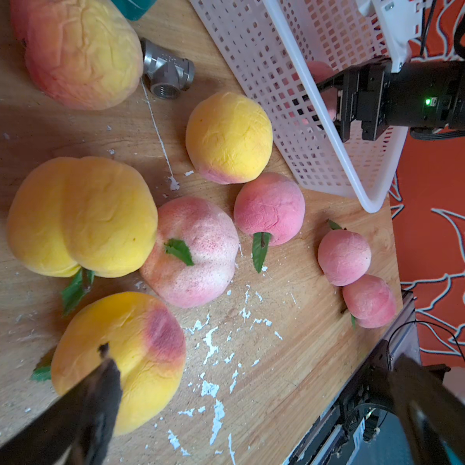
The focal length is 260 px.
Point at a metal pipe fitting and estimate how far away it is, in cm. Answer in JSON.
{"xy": [170, 71], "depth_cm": 22.7}
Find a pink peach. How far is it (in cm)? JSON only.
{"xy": [193, 220], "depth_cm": 18.7}
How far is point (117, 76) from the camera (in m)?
0.17
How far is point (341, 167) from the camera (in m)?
0.28
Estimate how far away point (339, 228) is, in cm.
42.0
